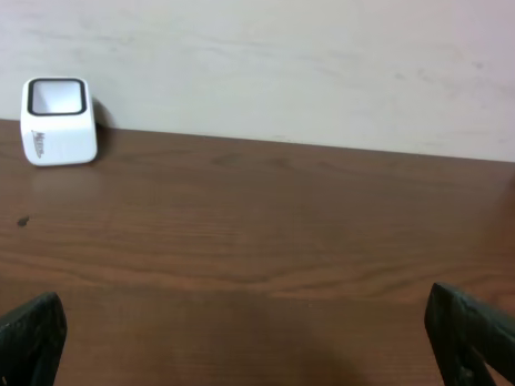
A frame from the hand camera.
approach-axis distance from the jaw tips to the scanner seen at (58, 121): 369 mm
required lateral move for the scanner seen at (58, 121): left
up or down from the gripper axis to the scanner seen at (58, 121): down
